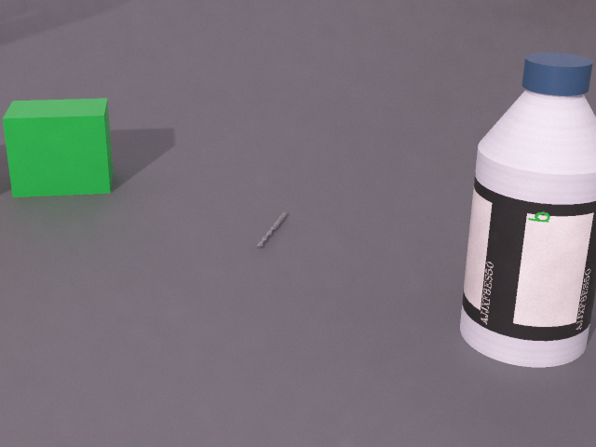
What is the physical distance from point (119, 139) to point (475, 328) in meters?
0.415

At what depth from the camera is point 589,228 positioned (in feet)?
1.302

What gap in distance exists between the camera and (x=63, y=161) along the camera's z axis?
0.613 metres

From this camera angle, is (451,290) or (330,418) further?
(451,290)

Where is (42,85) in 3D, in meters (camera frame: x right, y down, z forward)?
(-0.271, -0.147, 0.911)

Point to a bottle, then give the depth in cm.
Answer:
[535, 222], 39.3 cm

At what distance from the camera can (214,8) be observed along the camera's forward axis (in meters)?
1.359

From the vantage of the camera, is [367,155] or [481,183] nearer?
[481,183]

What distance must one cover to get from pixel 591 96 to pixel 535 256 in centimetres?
55.3

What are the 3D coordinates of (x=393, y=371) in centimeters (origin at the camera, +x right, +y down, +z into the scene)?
(4.6, 7.2, 41.7)

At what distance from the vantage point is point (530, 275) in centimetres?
40.3

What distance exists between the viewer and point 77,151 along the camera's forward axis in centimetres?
61.2

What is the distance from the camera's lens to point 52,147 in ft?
1.995

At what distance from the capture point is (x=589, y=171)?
1.260ft

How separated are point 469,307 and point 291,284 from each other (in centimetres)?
11.1

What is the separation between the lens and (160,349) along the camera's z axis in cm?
43.3

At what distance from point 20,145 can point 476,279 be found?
1.133 feet

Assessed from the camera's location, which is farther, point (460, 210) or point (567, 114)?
point (460, 210)
